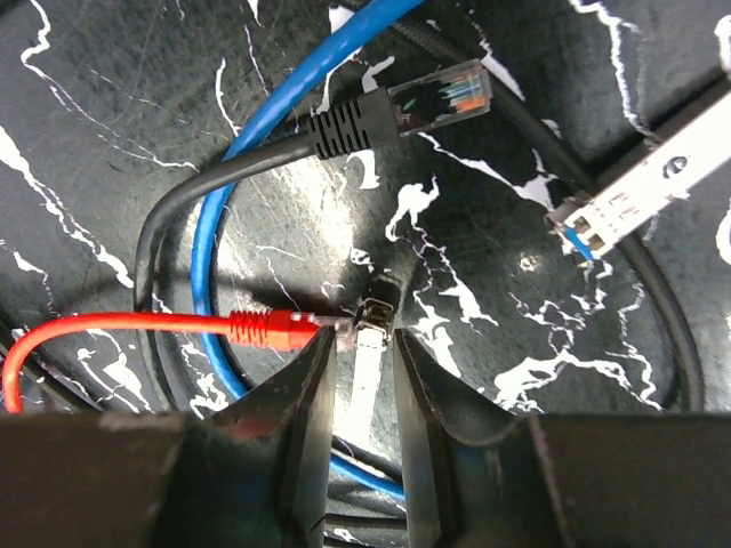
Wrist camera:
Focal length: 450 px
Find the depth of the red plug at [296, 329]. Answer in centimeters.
about 15.3 cm

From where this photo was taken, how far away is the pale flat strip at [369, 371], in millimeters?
about 169 mm

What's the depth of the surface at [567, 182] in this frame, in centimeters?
about 11.6 cm

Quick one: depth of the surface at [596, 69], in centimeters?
about 10.5 cm

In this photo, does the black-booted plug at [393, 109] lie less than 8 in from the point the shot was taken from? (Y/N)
Y

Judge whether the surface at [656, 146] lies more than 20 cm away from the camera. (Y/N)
N

